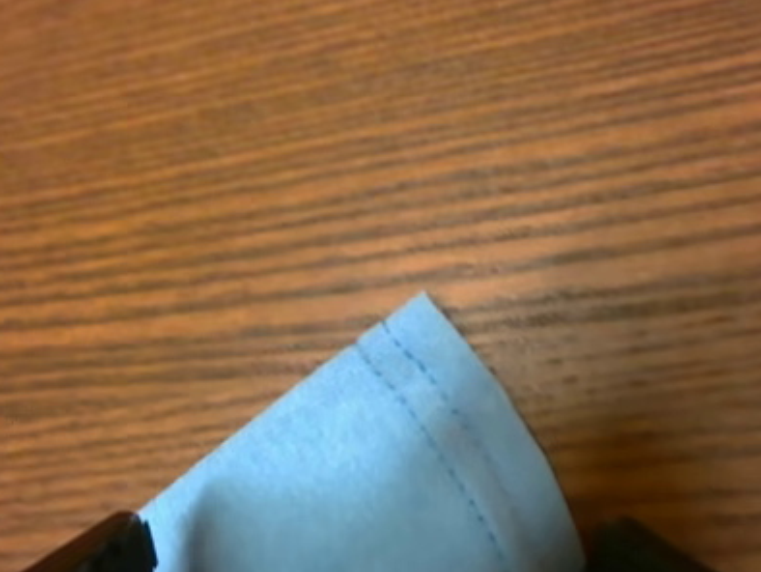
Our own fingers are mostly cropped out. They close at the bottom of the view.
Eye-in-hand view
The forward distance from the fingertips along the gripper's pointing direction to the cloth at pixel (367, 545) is 0.01 meters.
